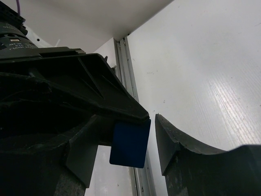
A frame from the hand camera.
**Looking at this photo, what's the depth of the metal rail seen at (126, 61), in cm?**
64.6 cm

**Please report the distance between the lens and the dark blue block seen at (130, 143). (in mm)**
131 mm

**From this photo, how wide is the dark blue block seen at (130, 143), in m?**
0.028 m

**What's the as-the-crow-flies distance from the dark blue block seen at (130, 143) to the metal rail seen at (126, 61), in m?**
0.547 m

